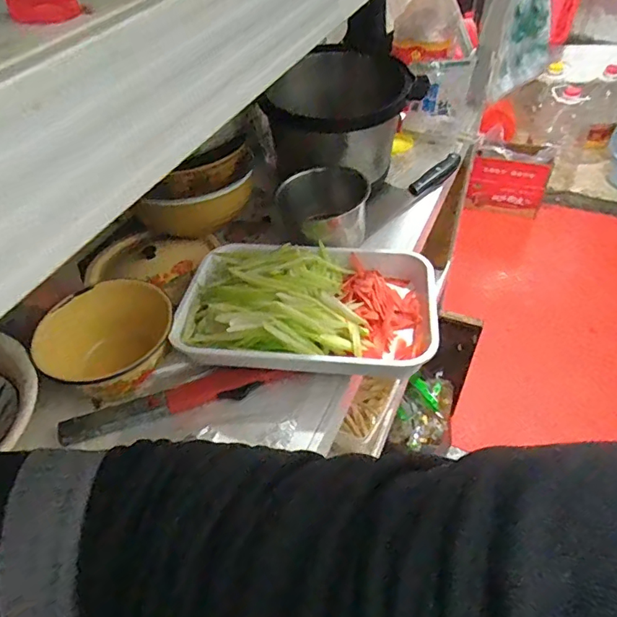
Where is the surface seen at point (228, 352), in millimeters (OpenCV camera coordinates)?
(-88, 49, 543)

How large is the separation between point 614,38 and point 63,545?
2569 mm

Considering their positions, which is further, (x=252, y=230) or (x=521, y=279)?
(x=521, y=279)

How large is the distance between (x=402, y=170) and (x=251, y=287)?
1.288 ft

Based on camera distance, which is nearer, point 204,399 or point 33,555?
point 33,555

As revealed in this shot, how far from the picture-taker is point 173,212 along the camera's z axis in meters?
0.70

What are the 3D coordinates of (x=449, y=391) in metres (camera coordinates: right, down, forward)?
(0.437, 0.259, 1.534)

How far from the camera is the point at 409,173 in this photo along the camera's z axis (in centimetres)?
83.6

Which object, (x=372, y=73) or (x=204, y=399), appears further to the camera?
(x=372, y=73)

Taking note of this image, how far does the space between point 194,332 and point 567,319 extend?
1.81m

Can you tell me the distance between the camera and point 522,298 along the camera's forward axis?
78.79 inches

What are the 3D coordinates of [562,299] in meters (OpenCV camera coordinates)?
(1.021, -0.036, 1.990)

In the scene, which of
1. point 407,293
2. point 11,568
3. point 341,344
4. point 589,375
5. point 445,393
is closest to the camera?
point 11,568

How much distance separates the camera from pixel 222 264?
0.64 m

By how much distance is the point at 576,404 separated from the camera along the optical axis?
6.011 feet

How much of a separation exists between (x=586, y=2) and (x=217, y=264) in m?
2.14

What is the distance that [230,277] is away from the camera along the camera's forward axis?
60.2cm

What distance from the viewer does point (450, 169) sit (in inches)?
30.87

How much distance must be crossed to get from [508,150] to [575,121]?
0.930ft

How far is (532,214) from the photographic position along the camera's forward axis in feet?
6.95

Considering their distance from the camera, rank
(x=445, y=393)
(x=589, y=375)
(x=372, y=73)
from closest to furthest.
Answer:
1. (x=372, y=73)
2. (x=445, y=393)
3. (x=589, y=375)

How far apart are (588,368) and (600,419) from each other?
212 millimetres

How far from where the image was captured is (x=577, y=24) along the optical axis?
2.03 meters
